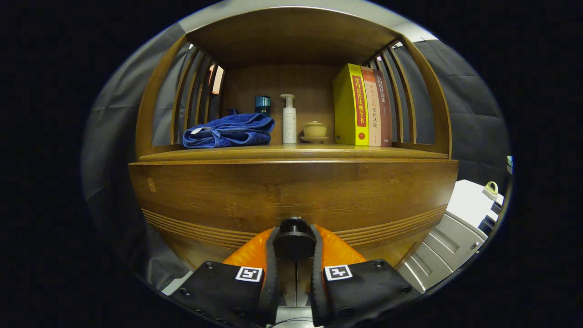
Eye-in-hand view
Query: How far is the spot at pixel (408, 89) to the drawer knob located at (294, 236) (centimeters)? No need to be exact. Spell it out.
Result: Forty-four centimetres.
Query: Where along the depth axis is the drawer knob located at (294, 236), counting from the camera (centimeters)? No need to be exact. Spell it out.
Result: Eleven centimetres.
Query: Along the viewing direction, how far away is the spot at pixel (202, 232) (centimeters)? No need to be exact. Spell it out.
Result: Fifteen centimetres.
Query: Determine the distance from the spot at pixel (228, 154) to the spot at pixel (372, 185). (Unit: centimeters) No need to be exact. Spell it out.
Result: Fifteen centimetres.
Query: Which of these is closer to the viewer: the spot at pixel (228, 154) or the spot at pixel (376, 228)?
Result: The spot at pixel (228, 154).
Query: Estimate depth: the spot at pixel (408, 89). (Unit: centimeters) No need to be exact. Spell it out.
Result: Twenty-five centimetres.
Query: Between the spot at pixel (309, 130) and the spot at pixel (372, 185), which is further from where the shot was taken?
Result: The spot at pixel (309, 130).
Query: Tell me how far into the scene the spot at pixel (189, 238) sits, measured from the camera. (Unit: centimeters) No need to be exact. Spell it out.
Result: Fifteen centimetres.
